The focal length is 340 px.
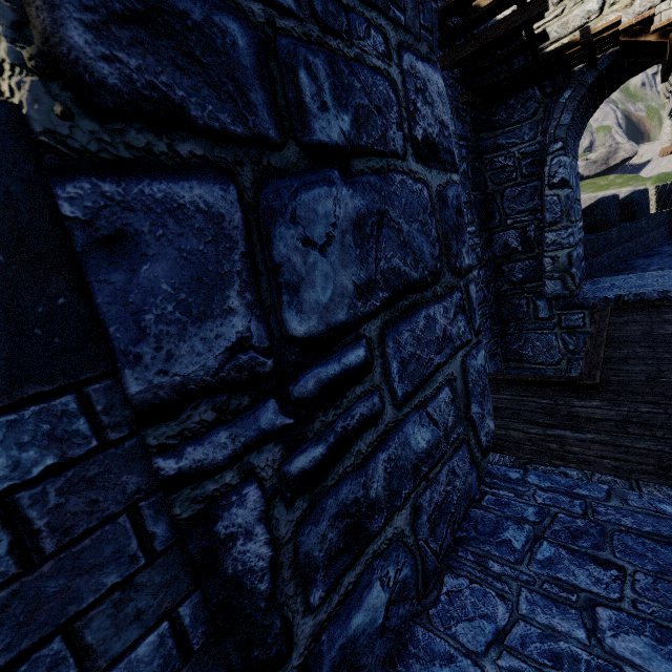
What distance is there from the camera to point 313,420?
3.79 feet

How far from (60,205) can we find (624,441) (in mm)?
3389

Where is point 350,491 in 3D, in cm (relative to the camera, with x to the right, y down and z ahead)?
(5, 60, 129)

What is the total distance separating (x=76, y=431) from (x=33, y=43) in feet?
2.52

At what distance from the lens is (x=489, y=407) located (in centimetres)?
254

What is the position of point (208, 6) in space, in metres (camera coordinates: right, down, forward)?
(-0.35, -0.90, 0.91)

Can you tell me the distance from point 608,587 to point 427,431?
105 cm

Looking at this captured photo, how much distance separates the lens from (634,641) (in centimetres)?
135

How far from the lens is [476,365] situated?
7.71ft

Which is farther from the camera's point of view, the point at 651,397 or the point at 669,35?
the point at 669,35

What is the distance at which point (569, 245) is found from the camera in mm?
6590

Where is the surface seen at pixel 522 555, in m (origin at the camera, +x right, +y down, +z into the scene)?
(1.00, 1.18, 1.81)

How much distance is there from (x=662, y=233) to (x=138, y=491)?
17075 millimetres

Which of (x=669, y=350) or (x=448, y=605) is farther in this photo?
(x=669, y=350)

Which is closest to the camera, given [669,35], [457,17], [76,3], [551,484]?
[76,3]

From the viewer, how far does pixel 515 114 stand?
6.68 m

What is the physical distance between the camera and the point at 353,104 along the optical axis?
4.55 ft

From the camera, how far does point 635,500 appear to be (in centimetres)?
199

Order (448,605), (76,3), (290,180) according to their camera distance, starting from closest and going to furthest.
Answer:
1. (76,3)
2. (290,180)
3. (448,605)

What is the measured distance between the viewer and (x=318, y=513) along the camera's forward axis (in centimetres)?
116

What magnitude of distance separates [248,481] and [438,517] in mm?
1326

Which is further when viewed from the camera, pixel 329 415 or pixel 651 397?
pixel 651 397

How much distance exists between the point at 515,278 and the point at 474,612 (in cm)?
732
